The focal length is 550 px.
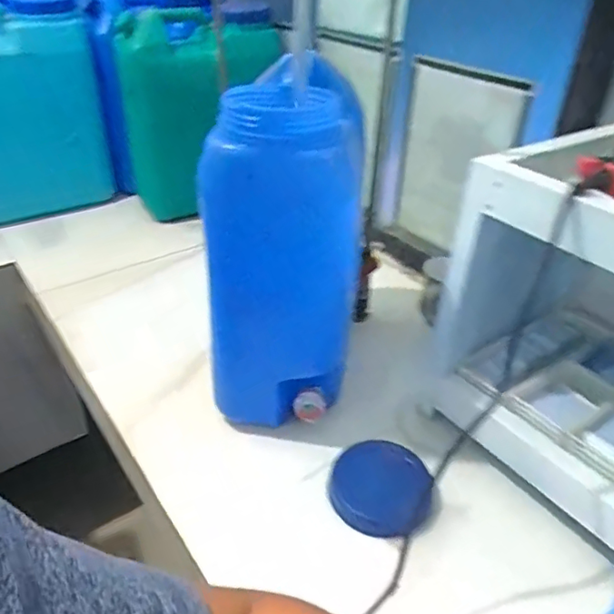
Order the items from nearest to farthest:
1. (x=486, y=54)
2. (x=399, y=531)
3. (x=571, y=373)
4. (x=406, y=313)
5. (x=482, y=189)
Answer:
(x=482, y=189), (x=399, y=531), (x=571, y=373), (x=406, y=313), (x=486, y=54)

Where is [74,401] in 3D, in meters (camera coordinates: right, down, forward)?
(-0.475, 0.193, 1.126)

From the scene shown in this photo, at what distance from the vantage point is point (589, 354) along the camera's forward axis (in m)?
0.723

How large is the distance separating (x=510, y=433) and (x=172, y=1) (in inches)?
37.88

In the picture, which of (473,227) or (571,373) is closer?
(473,227)

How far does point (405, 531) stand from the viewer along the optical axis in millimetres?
609

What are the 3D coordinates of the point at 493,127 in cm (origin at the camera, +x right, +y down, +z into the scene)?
(29.7, -28.5, 87.3)

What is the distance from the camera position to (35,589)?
0.649 feet

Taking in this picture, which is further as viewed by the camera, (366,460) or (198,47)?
(198,47)

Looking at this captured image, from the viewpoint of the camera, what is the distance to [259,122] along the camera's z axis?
0.515m

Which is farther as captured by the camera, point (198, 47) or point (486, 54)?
point (486, 54)

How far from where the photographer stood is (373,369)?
2.738 ft

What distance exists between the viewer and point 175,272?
1042 millimetres

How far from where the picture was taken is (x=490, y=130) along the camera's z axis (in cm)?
87.6

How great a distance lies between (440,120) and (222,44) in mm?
466

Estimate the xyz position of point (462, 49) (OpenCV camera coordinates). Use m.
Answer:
(0.410, -0.678, 1.447)

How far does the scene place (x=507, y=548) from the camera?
59.6cm

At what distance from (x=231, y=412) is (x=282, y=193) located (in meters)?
0.288

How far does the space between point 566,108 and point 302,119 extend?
1.316 ft

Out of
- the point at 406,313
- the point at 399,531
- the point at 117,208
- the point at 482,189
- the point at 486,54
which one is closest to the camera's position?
the point at 482,189

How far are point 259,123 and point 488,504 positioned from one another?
1.623ft

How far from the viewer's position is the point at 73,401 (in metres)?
1.125

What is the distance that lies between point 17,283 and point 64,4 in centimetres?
50.5
